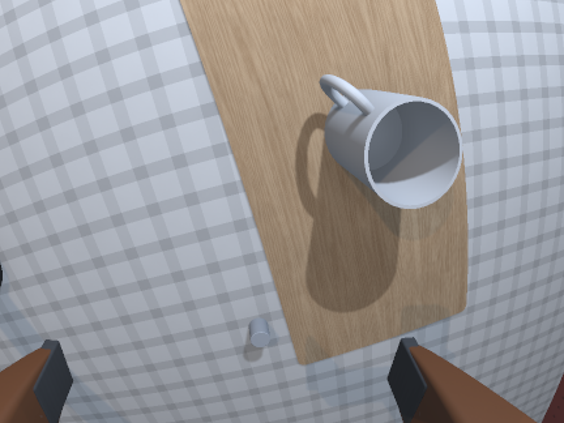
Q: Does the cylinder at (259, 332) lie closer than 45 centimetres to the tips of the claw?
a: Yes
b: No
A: a
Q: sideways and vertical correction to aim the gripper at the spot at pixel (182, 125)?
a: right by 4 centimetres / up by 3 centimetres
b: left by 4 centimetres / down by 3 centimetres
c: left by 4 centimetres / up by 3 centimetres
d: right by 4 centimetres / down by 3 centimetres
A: c
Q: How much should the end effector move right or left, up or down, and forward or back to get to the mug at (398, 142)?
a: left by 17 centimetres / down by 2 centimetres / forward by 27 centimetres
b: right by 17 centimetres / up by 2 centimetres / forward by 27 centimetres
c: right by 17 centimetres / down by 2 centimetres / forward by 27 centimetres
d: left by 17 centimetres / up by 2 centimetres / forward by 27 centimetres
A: b
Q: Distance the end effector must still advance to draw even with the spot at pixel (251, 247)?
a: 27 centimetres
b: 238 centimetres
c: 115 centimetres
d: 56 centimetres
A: a
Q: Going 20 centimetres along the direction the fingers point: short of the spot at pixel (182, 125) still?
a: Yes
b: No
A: a
